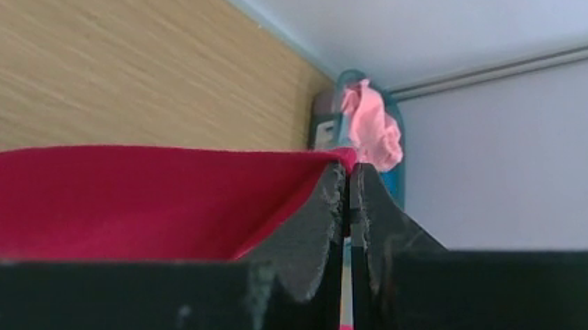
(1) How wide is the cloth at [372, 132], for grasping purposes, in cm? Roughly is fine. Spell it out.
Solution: ten centimetres
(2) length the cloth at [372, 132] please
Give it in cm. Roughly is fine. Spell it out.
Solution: eighteen centimetres
